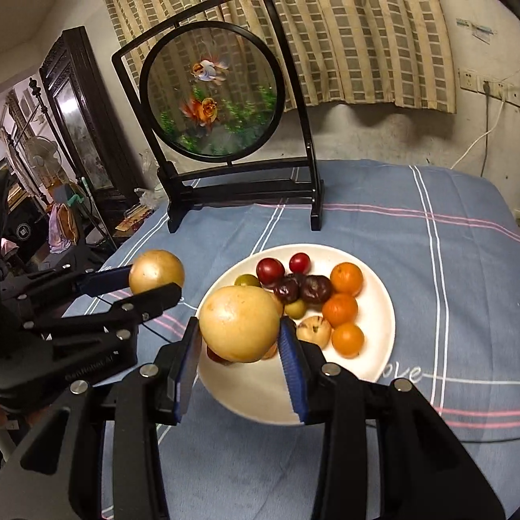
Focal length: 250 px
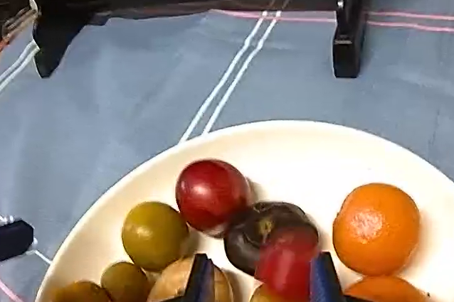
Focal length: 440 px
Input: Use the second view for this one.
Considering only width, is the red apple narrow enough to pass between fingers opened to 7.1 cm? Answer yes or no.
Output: yes
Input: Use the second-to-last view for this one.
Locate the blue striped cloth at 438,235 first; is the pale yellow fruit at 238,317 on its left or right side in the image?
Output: left
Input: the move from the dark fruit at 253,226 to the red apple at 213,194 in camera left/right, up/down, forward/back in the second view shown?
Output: left 2.1 cm / up 1.6 cm / forward 0.4 cm
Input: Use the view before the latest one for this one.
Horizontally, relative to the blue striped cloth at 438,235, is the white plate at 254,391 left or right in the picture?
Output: left
